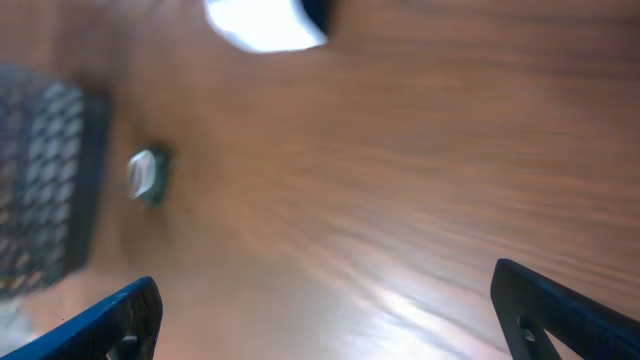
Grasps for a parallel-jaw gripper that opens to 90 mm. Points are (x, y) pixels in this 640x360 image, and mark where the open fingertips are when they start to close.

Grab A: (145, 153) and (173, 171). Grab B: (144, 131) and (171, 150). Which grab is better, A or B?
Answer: A

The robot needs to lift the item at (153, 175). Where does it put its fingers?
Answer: [[160, 141], [160, 207]]

